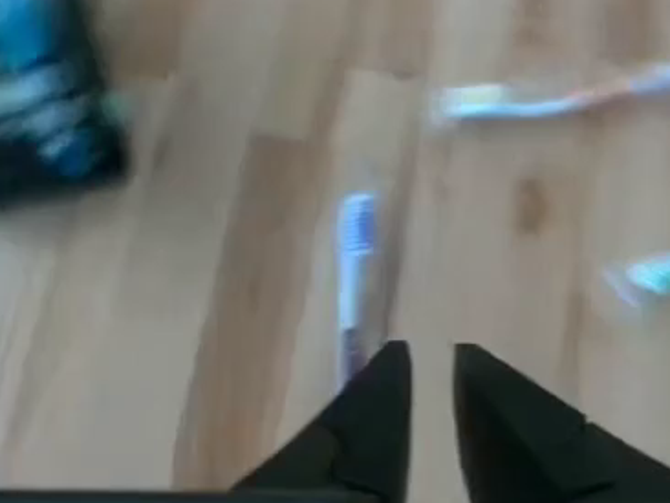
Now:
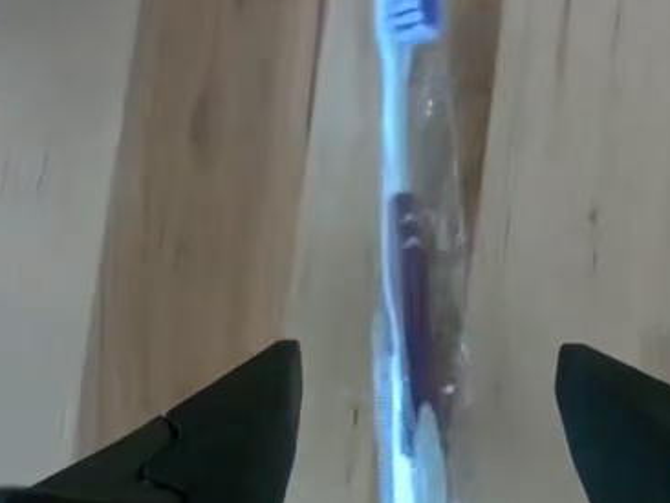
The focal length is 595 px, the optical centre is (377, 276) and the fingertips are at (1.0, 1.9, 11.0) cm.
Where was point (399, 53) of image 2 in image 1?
[351, 261]
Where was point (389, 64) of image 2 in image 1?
[345, 267]
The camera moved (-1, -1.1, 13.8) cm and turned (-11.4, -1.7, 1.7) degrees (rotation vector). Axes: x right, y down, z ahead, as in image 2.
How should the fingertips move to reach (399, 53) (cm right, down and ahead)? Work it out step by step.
In image 1: (351, 261)
Lens distortion: small
With the camera's turn undone = (351, 261) rotated by (11.4, 1.7, -1.7) degrees = (366, 141)
Disparity in y = 141 − 53 = 88 px
Pixels from centre = 141 − 276 = -135 px
Depth = (focal length × move down − pixels from centre × move ahead) / disparity = (595 × (-1.1) − (-135) × 13.8) / 88 = (-654.5 − (-1863)) / 88 = 1208.5 / 88 = 13.7 cm
Right of the camera = (x − centre x) × depth / focal length = (399 − 377) × 13.7 / 595 = 0.5 cm
Down from the camera = (y − centre y) × depth / focal length = (53 − 276) × 13.7 / 595 = -5.1 cm
Offset = (right, down, depth) − fingertips = (0.5, -5.1, 13.7) − (1.0, 1.9, 11.0) = (-0.5, -7.0, 2.7) cm
Between the fingers? no
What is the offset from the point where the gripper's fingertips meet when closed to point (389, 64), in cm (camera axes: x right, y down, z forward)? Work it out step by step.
In image 1: (345, 267)
Lens distortion: small
With the camera's turn undone = (345, 267) rotated by (11.4, 1.7, -1.7) degrees = (360, 147)
Disparity in y = 147 − 64 = 83 px
Pixels from centre = 147 − 276 = -129 px
Depth = (focal length × move down − pixels from centre × move ahead) / disparity = (595 × (-1.1) − (-129) × 13.8) / 83 = (-654.5 − (-1780.2)) / 83 = 1125.7 / 83 = 13.6 cm
Right of the camera = (x − centre x) × depth / focal length = (389 − 377) × 13.6 / 595 = 0.3 cm
Down from the camera = (y − centre y) × depth / focal length = (64 − 276) × 13.6 / 595 = -4.8 cm
Offset = (right, down, depth) − fingertips = (0.3, -4.8, 13.6) − (1.0, 1.9, 11.0) = (-0.7, -6.7, 2.6) cm
Between the fingers? no
